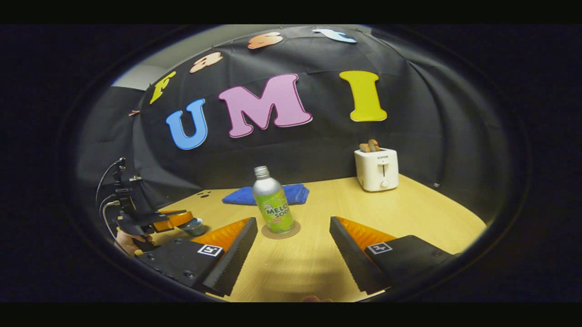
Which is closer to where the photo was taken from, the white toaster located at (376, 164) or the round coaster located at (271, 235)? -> The round coaster is closer to the camera.
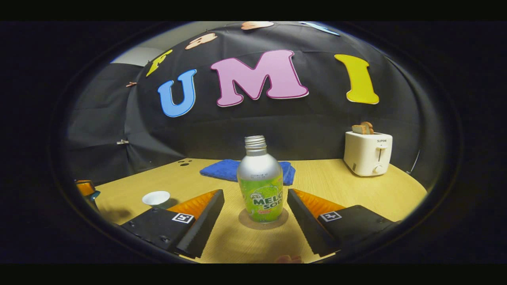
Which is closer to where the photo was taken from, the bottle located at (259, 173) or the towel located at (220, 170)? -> The bottle is closer to the camera.
